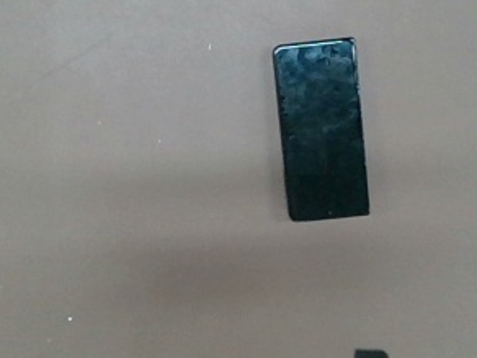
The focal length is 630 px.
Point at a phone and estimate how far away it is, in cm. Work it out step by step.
Pixel: (317, 77)
Opposite edges: (313, 40), (329, 218)
Size in the image = sqrt((329 - 313)^2 + (218 - 40)^2) = 179 px
Physical size: about 15.7 cm
Depth = focal length * physical size / size in the image = 630 * 15.7 / 179 = 55.3 cm
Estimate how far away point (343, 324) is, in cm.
58.4
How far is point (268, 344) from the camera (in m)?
0.586
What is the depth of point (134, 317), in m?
0.582
